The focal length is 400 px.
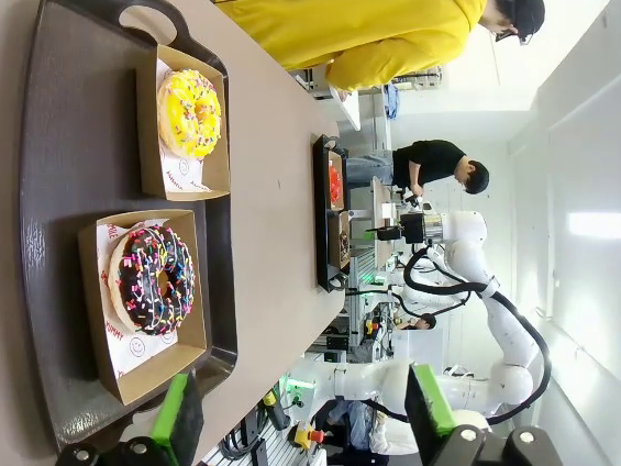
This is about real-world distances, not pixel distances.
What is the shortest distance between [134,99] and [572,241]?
3.702 metres

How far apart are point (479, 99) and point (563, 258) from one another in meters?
2.121

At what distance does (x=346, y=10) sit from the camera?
792 mm

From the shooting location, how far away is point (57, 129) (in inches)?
9.84

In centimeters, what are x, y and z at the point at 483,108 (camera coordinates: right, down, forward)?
(203.3, -148.2, 424.1)

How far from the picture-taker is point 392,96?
3626mm

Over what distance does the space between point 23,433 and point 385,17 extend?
0.941 metres

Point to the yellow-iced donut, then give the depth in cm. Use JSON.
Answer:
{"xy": [192, 112], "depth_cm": 36.6}

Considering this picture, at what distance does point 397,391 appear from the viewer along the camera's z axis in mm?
1022

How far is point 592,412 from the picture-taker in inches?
88.72

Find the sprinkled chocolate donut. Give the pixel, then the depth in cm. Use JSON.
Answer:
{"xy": [156, 280], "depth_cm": 30.5}

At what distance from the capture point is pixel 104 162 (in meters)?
0.302

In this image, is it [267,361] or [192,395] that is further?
[267,361]

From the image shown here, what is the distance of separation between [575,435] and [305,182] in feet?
10.442

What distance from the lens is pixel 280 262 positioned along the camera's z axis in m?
0.708

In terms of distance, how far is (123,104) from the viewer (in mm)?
322

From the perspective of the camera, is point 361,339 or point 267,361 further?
point 361,339

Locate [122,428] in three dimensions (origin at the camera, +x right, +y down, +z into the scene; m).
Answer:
(-0.165, 0.171, 0.293)
